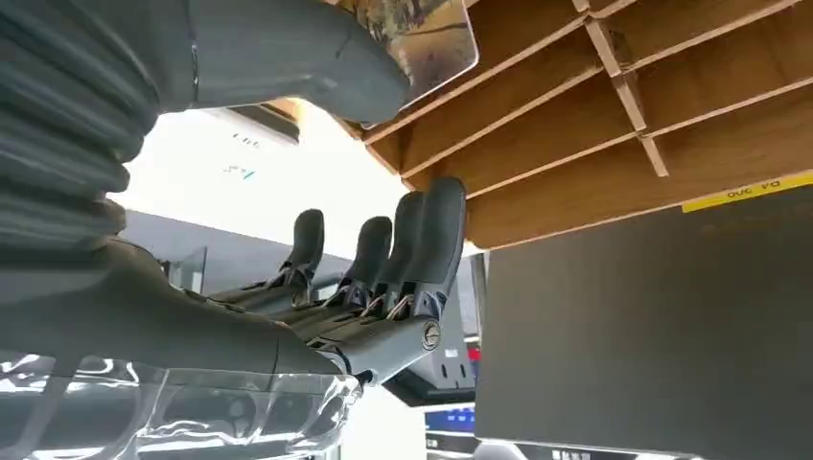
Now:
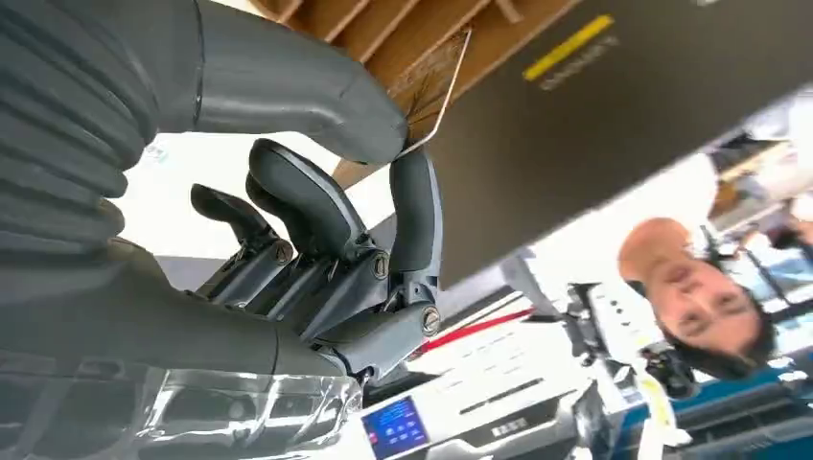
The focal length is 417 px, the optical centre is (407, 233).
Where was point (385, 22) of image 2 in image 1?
[463, 140]
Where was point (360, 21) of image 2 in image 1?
[436, 122]
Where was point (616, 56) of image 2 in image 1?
out of view
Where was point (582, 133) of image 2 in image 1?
[729, 331]
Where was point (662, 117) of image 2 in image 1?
out of view
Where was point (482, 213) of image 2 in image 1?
[549, 364]
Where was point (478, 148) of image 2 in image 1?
[579, 271]
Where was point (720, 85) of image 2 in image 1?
out of view
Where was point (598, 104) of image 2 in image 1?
[776, 299]
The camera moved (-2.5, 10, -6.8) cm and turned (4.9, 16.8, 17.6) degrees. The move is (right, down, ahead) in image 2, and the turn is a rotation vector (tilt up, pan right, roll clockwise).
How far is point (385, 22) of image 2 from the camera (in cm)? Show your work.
Match in image 1: (463, 140)
Lens distortion: small
Corrected for the turn = (463, 140) rotated by (-4.9, -16.8, -17.6) degrees = (316, 182)
Shift in y = 182 − 22 = 160 px
Pixels from centre = 182 − 233 = -51 px
Depth = (focal length × move down − pixels from centre × move ahead) / shift = (417 × 10 − (-51) × (-6.8)) / 160 = (4170 − 346.8) / 160 = 3823.2 / 160 = 23.9 cm
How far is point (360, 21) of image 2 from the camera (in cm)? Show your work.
Match in image 1: (436, 122)
Lens distortion: small
Corrected for the turn = (436, 122) rotated by (-4.9, -16.8, -17.6) degrees = (284, 171)
Shift in y = 171 − 21 = 150 px
Pixels from centre = 171 − 233 = -62 px
Depth = (focal length × move down − pixels from centre × move ahead) / shift = (417 × 10 − (-62) × (-6.8)) / 150 = (4170 − 421.6) / 150 = 3748.4 / 150 = 25.0 cm
